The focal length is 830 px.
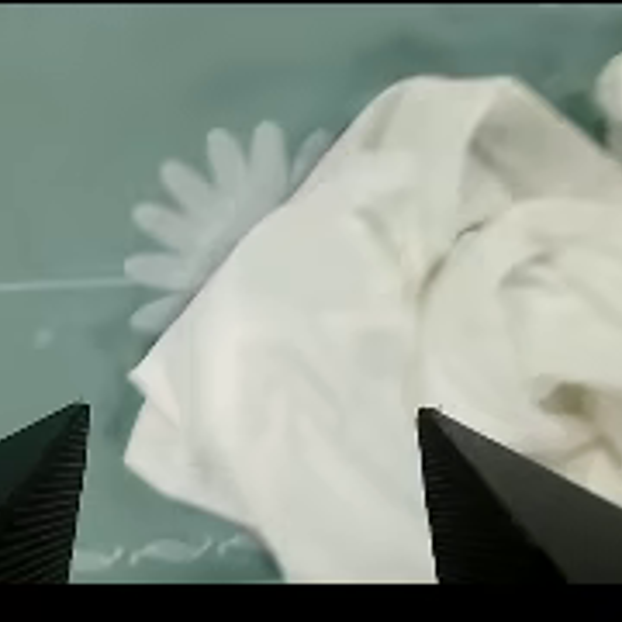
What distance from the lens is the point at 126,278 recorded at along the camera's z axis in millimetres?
304

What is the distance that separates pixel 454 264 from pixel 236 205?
91mm

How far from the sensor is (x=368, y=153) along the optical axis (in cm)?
32.4

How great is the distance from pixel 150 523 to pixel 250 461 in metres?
0.048

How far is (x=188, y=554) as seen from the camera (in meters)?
0.330

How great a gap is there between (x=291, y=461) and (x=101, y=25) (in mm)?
177

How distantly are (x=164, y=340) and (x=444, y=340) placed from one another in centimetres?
11.0

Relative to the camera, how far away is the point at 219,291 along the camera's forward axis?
31.3 cm

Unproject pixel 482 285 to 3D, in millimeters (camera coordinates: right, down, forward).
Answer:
(68, -10, 335)

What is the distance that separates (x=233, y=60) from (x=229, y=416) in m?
0.134

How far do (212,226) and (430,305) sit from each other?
0.093m

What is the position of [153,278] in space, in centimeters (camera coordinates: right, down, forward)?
(-5.9, -1.2, 30.7)

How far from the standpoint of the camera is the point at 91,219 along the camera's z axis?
0.976 feet

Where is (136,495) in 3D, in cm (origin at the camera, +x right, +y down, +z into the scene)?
(-6.8, 7.2, 32.0)

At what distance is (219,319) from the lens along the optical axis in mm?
314

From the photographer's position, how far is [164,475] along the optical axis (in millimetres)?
317

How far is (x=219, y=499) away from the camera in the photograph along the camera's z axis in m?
0.324

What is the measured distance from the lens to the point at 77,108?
0.292 m
